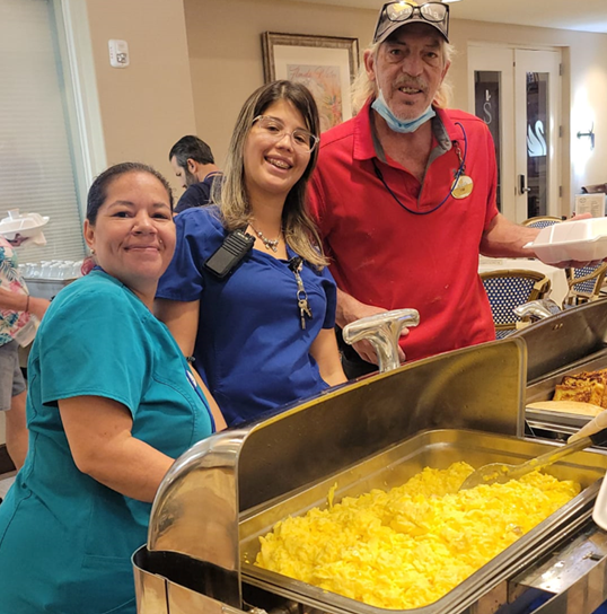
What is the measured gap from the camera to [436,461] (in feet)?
4.42

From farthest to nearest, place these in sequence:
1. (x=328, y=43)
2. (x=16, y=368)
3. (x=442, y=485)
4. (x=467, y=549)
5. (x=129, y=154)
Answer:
(x=328, y=43), (x=129, y=154), (x=16, y=368), (x=442, y=485), (x=467, y=549)

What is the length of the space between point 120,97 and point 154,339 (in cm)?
347

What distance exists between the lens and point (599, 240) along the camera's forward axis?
1.41 meters

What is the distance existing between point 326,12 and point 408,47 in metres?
5.08

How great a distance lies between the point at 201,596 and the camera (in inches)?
32.2

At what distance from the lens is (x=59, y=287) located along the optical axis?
397 cm

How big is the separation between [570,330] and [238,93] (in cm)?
452

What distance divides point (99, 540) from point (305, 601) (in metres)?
0.48

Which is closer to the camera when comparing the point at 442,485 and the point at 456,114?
the point at 442,485

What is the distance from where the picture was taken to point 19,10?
415cm

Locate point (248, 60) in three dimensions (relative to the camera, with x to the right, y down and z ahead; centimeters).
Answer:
(-46, -209, 590)

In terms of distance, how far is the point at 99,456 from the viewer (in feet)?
3.62

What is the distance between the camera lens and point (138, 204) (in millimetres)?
1239

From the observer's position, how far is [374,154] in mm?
1940

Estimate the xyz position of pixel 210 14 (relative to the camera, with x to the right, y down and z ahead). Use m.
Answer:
(-0.75, -2.37, 5.62)

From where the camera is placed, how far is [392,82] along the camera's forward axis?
75.0 inches

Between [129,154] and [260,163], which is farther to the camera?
[129,154]

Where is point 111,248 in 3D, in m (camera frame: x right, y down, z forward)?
(-0.34, -0.10, 1.22)

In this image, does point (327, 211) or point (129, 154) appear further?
point (129, 154)

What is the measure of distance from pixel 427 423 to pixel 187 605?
69 cm

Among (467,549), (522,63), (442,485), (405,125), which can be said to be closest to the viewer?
(467,549)

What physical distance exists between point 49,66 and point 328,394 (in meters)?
3.94
